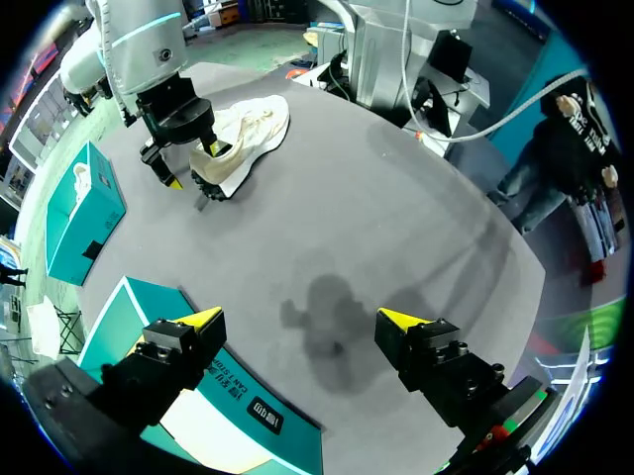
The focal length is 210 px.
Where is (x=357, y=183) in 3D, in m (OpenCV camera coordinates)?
(0.093, -0.105, 0.397)

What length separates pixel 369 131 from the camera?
0.446 meters

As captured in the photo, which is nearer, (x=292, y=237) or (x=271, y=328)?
(x=271, y=328)

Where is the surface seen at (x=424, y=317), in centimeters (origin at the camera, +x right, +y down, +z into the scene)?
(20.2, 14.2, 31.0)

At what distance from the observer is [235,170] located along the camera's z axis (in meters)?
0.380

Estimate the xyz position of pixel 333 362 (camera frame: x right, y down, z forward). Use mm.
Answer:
(38, 202, 292)

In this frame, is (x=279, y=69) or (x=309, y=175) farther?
(x=279, y=69)

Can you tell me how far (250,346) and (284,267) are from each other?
0.148m

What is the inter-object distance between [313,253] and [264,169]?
20.3 centimetres

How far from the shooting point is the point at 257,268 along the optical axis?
0.345 metres

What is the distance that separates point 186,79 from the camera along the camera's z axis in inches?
6.95

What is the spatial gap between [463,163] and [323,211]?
1.717m

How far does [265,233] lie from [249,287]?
3.93 inches

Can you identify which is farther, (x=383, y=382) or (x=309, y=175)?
(x=309, y=175)

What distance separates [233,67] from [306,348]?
3.175 ft

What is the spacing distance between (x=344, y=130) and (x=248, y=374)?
0.537 meters

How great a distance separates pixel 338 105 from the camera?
48.0cm

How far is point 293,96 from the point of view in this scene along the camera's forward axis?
0.498 meters

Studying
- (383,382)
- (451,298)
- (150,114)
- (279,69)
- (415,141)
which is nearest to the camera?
(150,114)

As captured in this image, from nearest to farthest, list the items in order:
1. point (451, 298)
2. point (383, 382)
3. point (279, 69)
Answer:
point (383, 382), point (451, 298), point (279, 69)

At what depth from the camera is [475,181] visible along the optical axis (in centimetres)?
130.6

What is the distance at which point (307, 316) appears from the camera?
12.55 inches

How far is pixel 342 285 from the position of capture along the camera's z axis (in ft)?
1.097
